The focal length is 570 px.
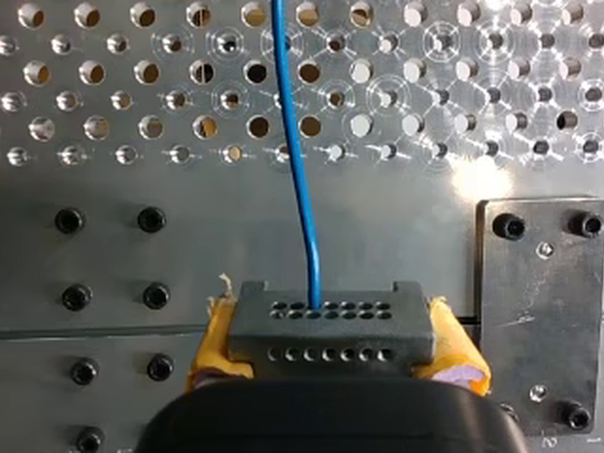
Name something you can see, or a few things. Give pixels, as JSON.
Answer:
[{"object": "connector", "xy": [329, 327]}]

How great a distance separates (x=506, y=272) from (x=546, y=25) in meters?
0.095

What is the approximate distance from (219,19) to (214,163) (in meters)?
0.052

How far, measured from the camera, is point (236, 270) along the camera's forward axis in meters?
0.226

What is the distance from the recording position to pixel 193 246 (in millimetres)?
225

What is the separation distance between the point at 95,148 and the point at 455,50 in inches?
5.55

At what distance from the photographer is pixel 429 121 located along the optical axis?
219 mm

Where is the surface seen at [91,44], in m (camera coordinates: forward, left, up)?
(0.213, 0.077, 0.066)

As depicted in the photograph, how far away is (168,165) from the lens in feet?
0.722

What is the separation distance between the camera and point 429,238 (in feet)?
0.742

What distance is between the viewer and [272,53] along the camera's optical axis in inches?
8.41

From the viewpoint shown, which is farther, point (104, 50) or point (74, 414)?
point (74, 414)

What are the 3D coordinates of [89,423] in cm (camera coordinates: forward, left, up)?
(23.4, 8.7, -8.1)

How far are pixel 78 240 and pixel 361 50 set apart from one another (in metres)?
0.131

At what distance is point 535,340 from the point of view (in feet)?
0.748

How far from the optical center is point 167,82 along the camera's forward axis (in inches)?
8.48
